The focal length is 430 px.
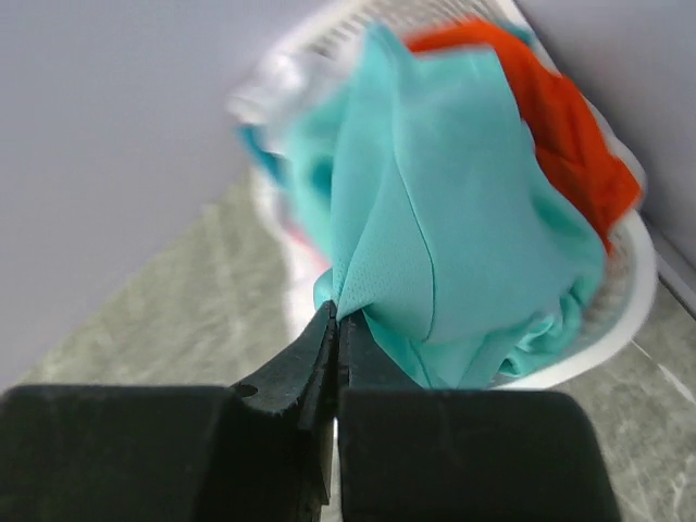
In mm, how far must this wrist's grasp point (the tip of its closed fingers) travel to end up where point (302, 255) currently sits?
193

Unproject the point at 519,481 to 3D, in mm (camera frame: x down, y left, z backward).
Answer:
(15, -11, -30)

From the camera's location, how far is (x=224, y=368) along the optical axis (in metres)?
0.484

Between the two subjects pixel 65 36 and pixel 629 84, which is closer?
pixel 629 84

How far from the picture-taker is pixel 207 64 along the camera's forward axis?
1.194 ft

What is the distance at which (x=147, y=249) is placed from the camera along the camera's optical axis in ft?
1.767

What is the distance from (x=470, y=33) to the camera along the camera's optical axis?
1.031 ft

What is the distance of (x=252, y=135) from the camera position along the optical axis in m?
0.363

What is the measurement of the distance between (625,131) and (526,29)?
99mm

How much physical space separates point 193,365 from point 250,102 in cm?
31.1

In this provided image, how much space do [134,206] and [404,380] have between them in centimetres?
46.4

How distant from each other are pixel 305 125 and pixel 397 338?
7.91 inches

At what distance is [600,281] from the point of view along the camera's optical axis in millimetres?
294

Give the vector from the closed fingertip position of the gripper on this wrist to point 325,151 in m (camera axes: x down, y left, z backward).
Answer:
(-0.087, 0.014, -0.125)

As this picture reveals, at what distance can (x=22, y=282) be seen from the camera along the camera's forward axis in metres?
0.471

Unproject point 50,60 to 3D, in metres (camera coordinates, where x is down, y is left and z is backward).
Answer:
(-0.139, 0.214, -0.296)

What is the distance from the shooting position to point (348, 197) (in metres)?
0.156

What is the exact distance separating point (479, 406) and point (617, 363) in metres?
0.368

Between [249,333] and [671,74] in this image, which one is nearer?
[671,74]

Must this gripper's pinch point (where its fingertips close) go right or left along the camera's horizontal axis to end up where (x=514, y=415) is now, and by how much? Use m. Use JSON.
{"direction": "right", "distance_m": 0.017}

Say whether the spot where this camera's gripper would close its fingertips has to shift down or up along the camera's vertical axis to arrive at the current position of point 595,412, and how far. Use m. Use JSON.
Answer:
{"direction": "down", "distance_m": 0.104}

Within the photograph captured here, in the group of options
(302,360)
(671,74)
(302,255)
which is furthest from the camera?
(302,255)

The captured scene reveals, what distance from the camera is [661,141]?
26.1 cm

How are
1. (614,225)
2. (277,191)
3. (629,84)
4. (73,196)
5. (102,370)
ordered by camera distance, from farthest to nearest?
(102,370)
(73,196)
(277,191)
(614,225)
(629,84)

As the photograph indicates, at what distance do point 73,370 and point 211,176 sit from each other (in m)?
0.349

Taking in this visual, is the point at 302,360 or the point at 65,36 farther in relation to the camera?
the point at 65,36

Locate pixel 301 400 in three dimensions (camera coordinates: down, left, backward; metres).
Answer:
(0.023, 0.009, -0.068)
